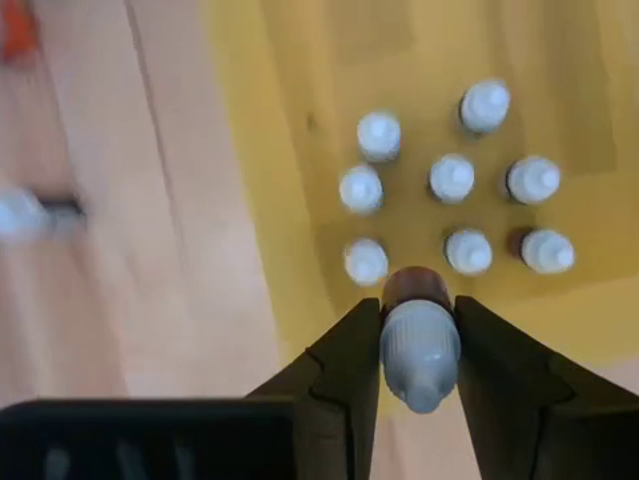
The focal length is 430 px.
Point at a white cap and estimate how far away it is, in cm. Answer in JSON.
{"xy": [421, 342], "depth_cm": 8.4}
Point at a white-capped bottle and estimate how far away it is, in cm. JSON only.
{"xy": [453, 172], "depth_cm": 17.0}
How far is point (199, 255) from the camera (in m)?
0.21
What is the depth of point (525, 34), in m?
0.20
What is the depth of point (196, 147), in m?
0.21
